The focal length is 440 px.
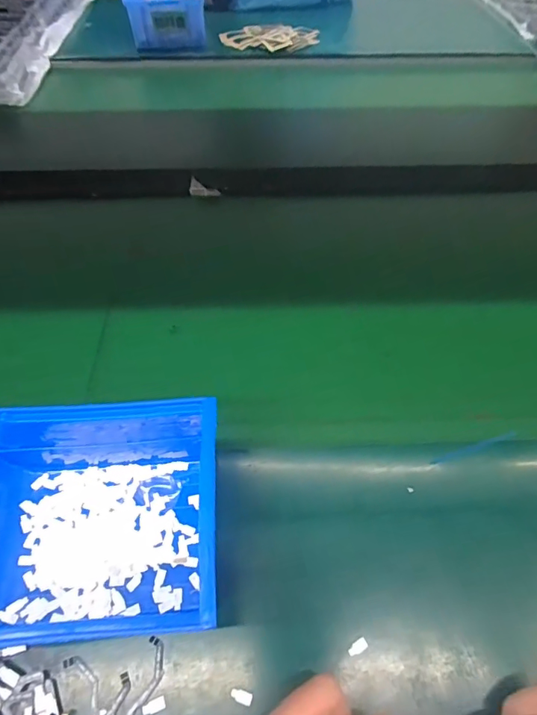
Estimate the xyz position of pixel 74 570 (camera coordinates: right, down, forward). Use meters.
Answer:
(-0.111, 0.121, 0.256)

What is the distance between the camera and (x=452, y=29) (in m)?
0.81

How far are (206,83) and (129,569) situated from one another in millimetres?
704

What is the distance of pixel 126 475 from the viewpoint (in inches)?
11.12

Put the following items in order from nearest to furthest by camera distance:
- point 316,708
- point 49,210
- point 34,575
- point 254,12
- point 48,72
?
point 316,708
point 34,575
point 49,210
point 48,72
point 254,12

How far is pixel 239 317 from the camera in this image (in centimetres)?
39.0

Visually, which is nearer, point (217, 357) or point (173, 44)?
point (217, 357)

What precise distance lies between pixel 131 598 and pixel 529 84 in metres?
0.82

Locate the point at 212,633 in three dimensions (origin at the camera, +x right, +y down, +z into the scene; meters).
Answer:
(-0.030, 0.149, 0.242)

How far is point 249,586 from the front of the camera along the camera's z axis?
254 millimetres

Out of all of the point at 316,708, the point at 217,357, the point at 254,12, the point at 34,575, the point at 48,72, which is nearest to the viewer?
the point at 316,708

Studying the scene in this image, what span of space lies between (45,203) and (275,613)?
0.45 metres

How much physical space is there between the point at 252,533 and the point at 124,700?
10.1cm

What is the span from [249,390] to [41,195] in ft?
1.04

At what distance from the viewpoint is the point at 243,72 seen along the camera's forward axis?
0.69 m

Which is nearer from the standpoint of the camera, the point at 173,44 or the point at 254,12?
the point at 173,44

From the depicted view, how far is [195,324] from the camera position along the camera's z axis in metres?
0.38

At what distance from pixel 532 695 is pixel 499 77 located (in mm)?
762

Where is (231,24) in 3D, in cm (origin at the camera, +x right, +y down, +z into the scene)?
(-7.1, -63.5, 83.5)

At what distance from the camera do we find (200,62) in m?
0.69

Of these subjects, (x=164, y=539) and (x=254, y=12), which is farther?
(x=254, y=12)

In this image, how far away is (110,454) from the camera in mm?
290

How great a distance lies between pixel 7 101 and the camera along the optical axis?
0.60m
